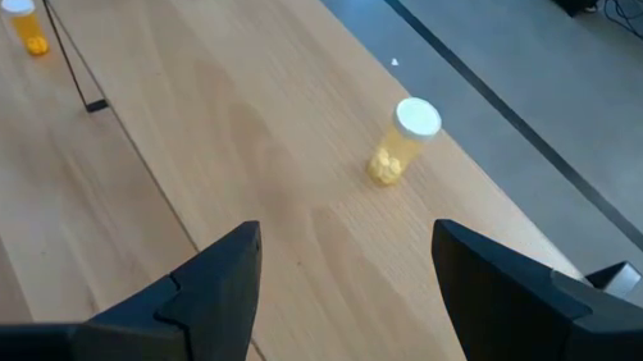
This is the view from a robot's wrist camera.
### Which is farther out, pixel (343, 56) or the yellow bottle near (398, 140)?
Pixel (343, 56)

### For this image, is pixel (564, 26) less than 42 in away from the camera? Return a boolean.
False

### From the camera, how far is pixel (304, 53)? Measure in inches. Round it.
Around 13 in

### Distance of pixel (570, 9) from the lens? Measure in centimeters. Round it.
Around 235 cm

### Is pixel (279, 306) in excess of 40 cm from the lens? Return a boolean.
False

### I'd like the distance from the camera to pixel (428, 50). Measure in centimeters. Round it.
Around 193 cm

